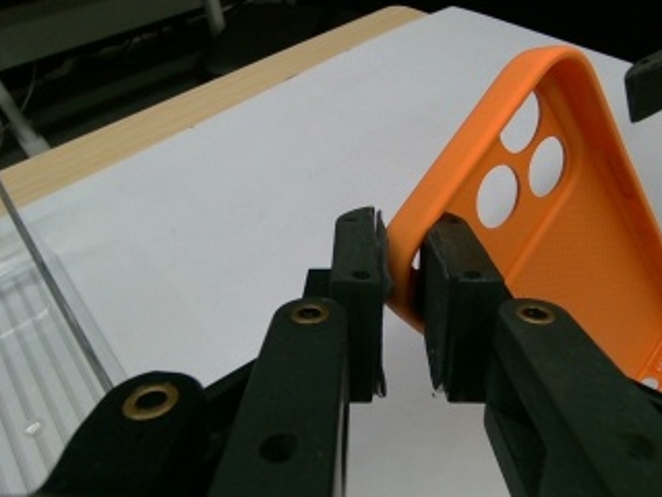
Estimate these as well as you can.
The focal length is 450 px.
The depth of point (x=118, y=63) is 72 inches.
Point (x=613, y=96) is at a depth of 17 inches.
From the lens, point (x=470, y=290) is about 3 inches away.
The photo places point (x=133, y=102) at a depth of 65 inches.
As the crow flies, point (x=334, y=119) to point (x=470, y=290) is 15 inches.
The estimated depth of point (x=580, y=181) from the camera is 5 inches.
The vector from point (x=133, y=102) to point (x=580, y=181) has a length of 70 inches.
